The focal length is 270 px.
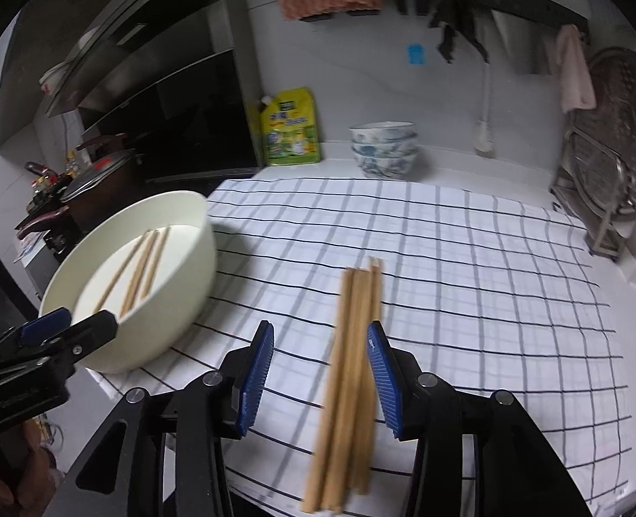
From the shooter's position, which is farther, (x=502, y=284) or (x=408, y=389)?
(x=502, y=284)

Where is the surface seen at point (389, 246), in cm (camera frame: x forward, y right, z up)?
(32.3, 9.0, 1.5)

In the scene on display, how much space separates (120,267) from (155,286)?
107mm

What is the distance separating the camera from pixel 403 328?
0.233m

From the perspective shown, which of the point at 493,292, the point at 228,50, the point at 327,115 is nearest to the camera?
the point at 493,292

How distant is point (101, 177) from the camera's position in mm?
332

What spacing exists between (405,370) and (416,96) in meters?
0.527

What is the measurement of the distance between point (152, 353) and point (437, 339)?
0.910 ft

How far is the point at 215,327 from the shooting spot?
259mm

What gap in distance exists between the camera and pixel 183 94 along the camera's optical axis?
485mm

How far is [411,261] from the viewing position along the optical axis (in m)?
0.299

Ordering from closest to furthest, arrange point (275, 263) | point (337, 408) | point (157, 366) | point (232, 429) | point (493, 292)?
point (232, 429) → point (337, 408) → point (157, 366) → point (493, 292) → point (275, 263)

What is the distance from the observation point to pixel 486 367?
0.609 feet

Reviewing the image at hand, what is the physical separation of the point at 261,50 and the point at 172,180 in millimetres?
444

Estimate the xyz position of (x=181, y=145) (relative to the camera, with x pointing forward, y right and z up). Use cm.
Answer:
(59.5, -36.5, 30.6)

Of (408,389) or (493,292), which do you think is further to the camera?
(493,292)

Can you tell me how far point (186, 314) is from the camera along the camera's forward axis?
0.792ft

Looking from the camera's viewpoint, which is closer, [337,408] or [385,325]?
[337,408]

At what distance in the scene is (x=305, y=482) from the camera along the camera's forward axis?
0.454 feet

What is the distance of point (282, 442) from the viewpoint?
0.166m

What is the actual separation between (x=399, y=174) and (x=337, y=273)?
24.1 cm

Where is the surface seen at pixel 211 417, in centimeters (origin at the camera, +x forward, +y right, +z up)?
(5.7, -2.9, -4.2)

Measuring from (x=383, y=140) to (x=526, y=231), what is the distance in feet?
0.876
